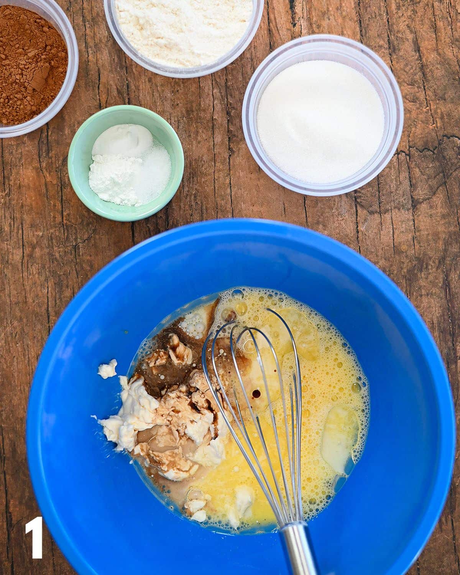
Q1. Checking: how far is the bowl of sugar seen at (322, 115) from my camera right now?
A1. 51.0cm

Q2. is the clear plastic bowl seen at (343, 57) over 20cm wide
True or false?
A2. false

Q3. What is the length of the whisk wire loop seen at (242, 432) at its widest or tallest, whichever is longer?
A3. 13.2cm

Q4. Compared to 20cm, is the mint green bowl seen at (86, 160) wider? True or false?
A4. false

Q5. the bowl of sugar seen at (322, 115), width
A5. 11.6cm

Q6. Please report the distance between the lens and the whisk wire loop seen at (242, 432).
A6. 51.0cm

